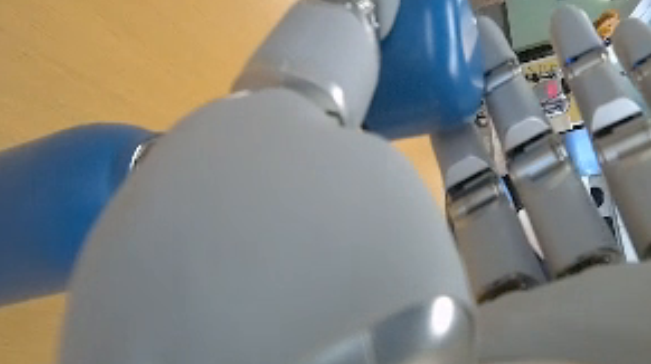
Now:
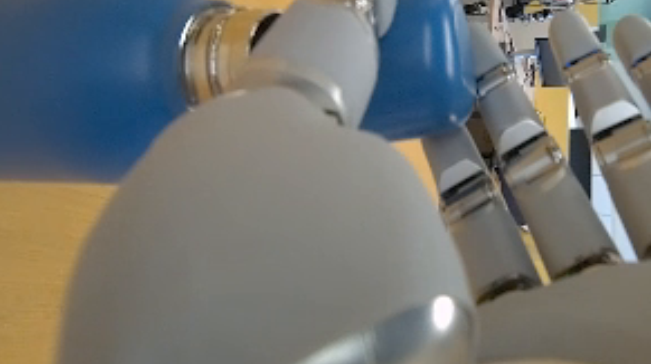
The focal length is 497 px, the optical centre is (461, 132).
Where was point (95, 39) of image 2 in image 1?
[73, 171]
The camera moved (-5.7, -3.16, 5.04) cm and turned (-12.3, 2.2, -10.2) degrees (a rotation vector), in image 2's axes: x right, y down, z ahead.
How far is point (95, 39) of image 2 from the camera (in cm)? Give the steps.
In image 1: (73, 171)
Lens distortion: small, but non-square pixels can throw off triangulation
Depth ≈ 13.5 cm
